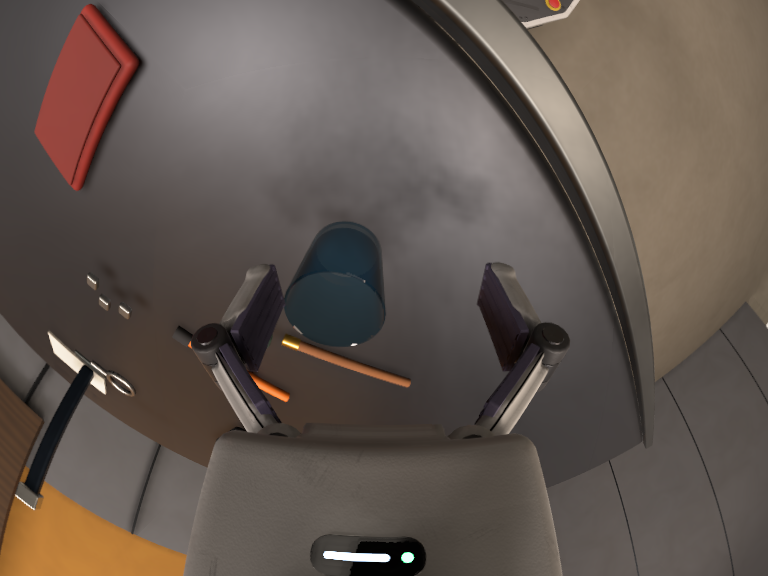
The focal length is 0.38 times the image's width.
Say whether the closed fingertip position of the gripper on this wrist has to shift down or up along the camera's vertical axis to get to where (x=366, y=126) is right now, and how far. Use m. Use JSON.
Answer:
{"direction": "up", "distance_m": 0.092}

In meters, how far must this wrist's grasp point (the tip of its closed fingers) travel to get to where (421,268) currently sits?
0.09

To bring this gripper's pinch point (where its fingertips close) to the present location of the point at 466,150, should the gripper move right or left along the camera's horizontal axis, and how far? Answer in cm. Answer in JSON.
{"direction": "right", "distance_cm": 5.2}

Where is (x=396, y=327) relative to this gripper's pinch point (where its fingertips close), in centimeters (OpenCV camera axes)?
(1.3, 3.6, 11.6)

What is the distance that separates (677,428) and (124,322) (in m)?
3.66

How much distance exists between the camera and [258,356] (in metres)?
0.11

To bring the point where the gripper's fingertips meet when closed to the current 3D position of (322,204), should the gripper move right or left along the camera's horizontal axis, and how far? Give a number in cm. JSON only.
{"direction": "left", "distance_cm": 3.8}

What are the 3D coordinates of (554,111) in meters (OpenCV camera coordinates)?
(0.089, -0.092, 0.116)

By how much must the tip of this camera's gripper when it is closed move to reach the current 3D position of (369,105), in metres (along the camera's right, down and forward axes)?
(-0.006, -0.102, 0.009)

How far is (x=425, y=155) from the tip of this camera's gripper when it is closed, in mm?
87

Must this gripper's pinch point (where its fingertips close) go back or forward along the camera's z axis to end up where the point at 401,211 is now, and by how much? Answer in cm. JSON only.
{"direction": "forward", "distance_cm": 5.1}

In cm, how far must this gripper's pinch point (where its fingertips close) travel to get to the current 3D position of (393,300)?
9.9

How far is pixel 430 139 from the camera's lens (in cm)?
15.8

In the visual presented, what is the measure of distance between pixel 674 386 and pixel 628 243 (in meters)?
3.40

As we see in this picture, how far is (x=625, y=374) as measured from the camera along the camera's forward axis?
0.32 m

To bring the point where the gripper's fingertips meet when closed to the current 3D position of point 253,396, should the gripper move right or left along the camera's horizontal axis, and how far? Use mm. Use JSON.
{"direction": "left", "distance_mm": 35}

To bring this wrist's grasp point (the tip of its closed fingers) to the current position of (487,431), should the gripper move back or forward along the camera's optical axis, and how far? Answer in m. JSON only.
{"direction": "back", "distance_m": 0.071}

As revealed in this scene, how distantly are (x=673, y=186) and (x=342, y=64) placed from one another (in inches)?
67.13

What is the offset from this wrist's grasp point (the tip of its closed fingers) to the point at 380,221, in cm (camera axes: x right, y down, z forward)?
(-0.1, -4.2, 5.6)

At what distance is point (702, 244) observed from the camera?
1067 millimetres
